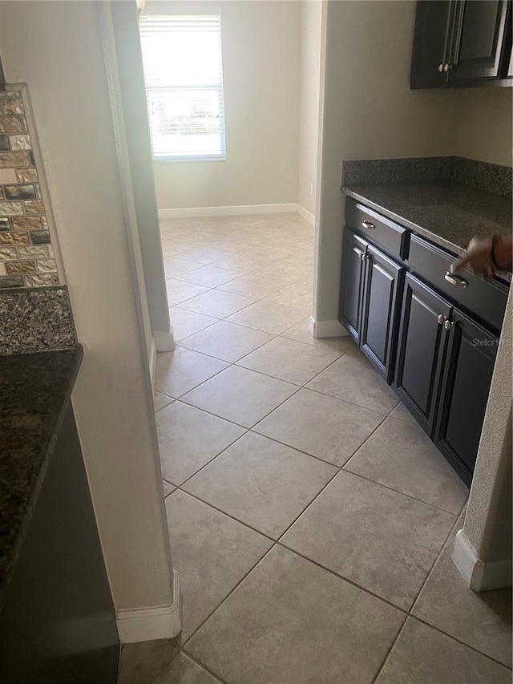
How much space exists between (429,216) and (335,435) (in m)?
0.99

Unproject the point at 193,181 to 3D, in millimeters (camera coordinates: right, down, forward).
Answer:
(-813, -2071, 6488)

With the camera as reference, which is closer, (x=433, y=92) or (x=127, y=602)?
(x=127, y=602)

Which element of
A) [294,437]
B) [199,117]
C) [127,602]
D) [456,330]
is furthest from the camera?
[199,117]

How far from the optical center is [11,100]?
827 mm

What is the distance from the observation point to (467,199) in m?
2.30

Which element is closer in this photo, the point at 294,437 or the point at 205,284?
the point at 294,437

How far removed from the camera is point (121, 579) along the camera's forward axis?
4.24 ft

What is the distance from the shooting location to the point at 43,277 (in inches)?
37.5

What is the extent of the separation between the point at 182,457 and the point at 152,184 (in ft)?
4.62

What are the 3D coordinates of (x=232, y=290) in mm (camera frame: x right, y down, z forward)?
(-188, -407, 3982)

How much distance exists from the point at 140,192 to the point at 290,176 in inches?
171

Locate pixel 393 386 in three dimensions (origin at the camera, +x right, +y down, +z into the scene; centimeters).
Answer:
(63, 20, 232)

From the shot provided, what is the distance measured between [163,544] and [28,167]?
0.91 m

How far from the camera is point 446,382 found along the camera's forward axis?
1.81 meters

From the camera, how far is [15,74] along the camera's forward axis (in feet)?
2.68

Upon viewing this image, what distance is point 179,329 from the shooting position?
3299 millimetres

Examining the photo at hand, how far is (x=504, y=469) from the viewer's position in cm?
131

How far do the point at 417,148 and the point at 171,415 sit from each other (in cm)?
192

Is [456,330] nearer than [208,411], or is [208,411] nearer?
[456,330]

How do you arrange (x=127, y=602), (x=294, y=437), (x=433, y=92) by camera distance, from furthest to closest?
(x=433, y=92) > (x=294, y=437) > (x=127, y=602)

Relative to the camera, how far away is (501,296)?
1.45 metres

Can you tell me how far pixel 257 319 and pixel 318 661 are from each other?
2.33 m
